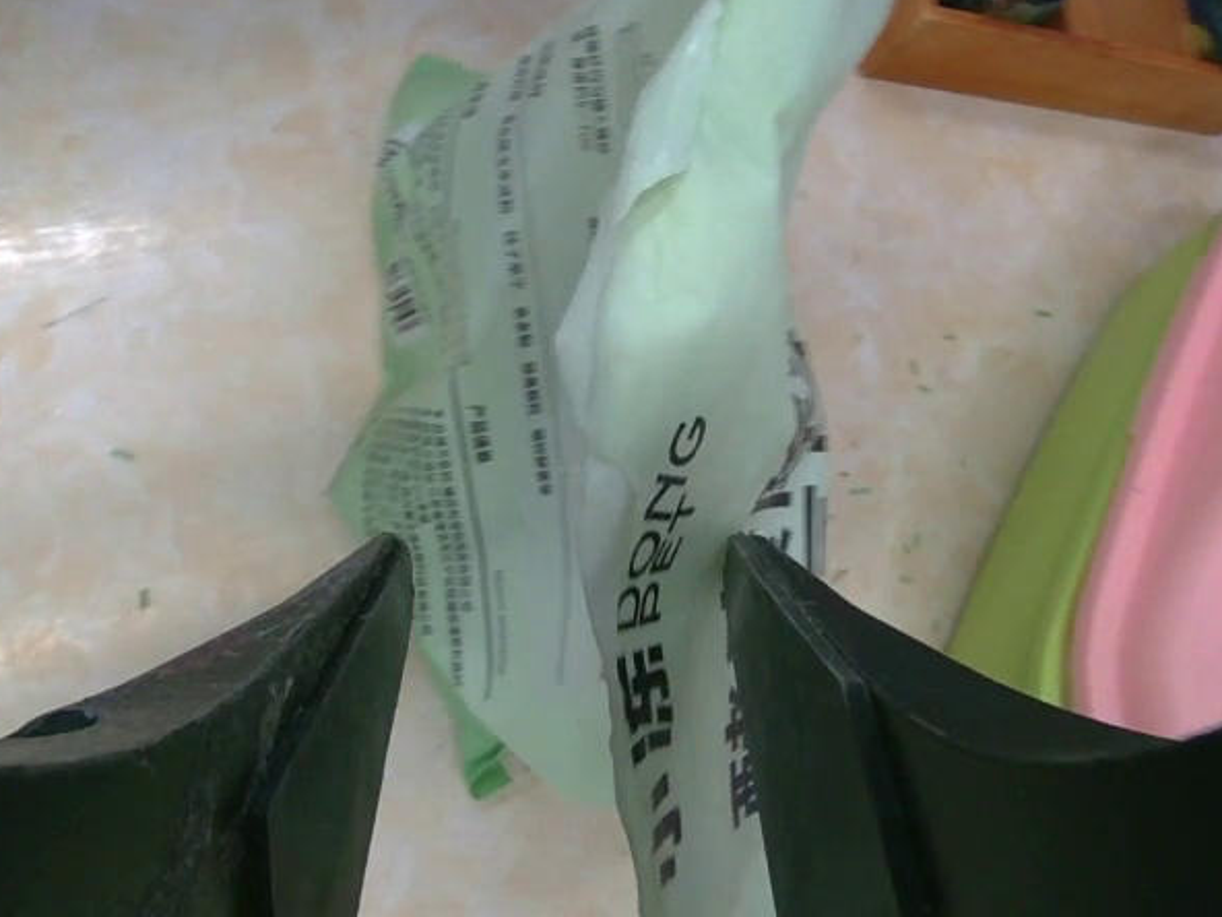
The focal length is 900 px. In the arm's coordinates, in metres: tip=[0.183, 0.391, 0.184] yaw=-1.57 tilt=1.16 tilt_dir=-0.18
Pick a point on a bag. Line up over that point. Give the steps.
Bag: at (692, 339)
Where the gripper would land: (573, 550)
Offset right in the picture ≈ 0.003 m
Offset up in the picture ≈ 0.024 m
Picture right, in the arm's axes = (cos(yaw), sin(yaw)) = (cos(-1.57), sin(-1.57)) = (0.001, -1.000)
Picture up, in the arm's axes = (-sin(yaw), cos(yaw)) = (1.000, 0.001)
Move = offset right × picture right + offset up × picture up = 0.003 × (0.001, -1.000) + 0.024 × (1.000, 0.001) = (0.024, -0.003) m
Target = tip + move = (0.183, 0.391) + (0.024, -0.003) = (0.207, 0.388) m
Length of the move = √(0.024² + (-0.003)²) = 0.024 m
Lined up already (within 0.02 m)? 0.024 ≥ 0.02, so no
